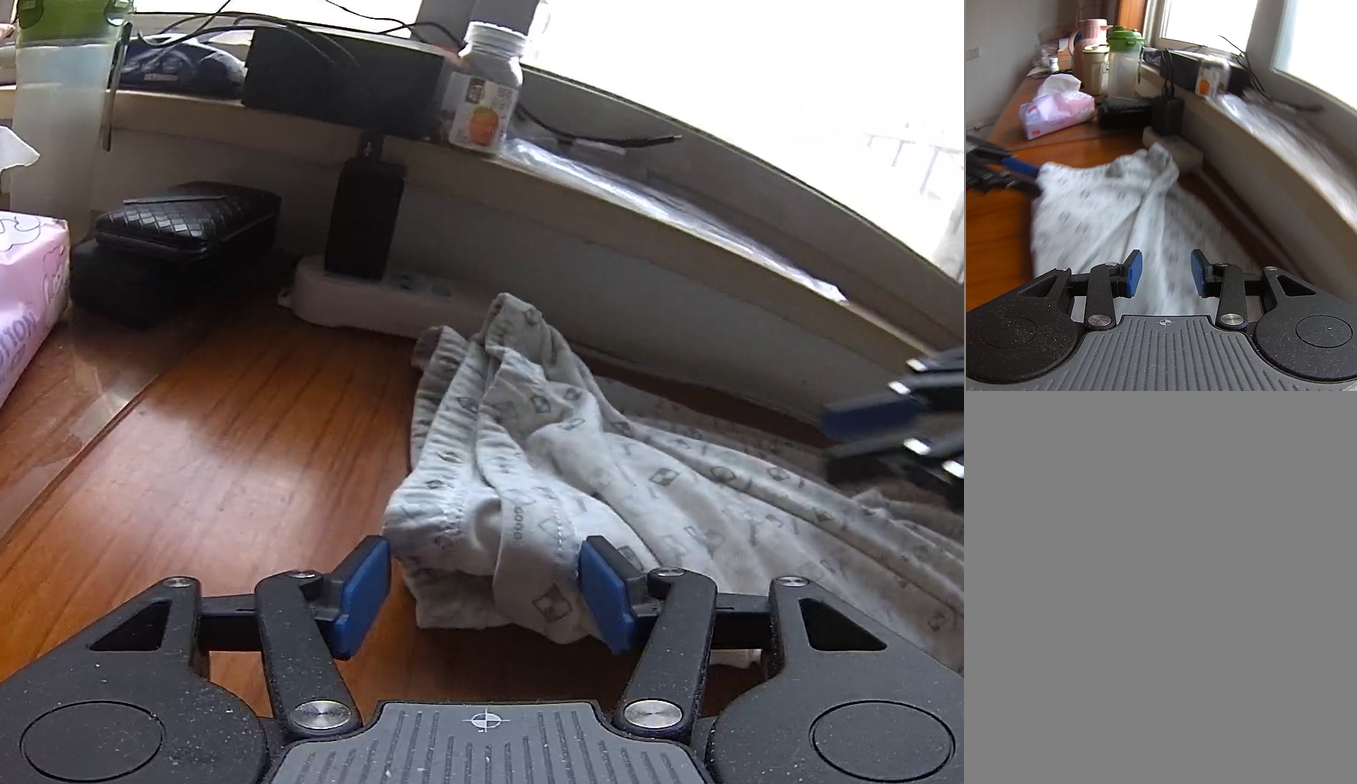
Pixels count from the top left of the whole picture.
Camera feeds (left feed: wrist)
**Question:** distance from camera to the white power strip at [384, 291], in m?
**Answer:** About 0.308 m.

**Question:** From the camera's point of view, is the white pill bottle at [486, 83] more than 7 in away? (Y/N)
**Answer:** Y

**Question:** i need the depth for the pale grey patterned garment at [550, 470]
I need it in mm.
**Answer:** 192 mm, roughly.

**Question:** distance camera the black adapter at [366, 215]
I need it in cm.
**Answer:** The depth is 29.4 cm.

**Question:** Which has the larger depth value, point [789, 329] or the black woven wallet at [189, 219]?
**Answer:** The farther one is point [789, 329].

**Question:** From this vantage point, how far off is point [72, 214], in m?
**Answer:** 0.288 m, roughly.

